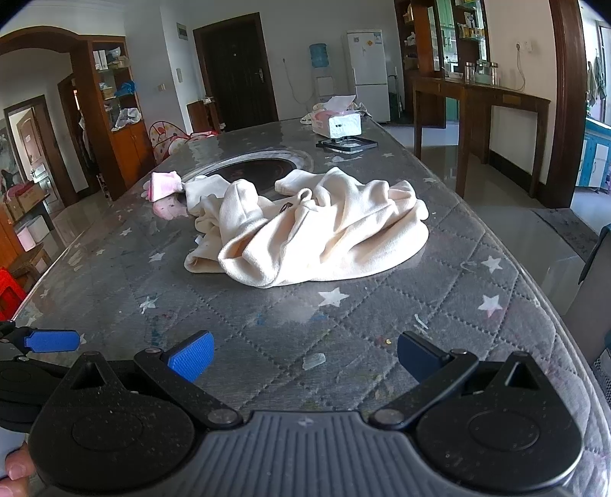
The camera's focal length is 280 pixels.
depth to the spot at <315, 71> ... 3.56 meters
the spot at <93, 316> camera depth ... 0.25 meters
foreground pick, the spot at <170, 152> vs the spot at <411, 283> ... The spot at <411, 283>
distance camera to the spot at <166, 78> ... 2.79 meters
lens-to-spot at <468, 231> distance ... 0.28 meters
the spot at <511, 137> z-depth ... 1.71 meters
